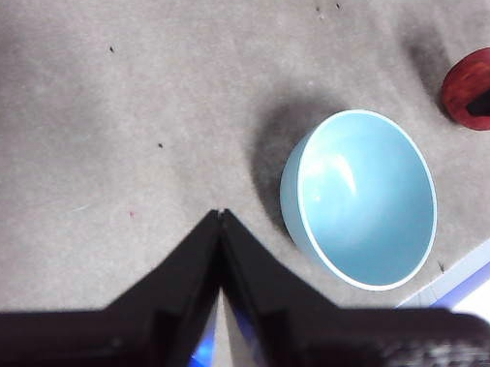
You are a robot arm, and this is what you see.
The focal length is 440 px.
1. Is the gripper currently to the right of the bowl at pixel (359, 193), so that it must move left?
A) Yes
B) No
B)
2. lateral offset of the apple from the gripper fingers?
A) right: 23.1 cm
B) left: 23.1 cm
A)
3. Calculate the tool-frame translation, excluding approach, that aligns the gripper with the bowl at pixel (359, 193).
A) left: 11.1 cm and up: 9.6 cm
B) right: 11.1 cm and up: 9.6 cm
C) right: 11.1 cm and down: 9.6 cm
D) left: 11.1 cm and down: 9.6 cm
C)
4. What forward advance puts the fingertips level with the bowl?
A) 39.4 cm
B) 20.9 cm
B)
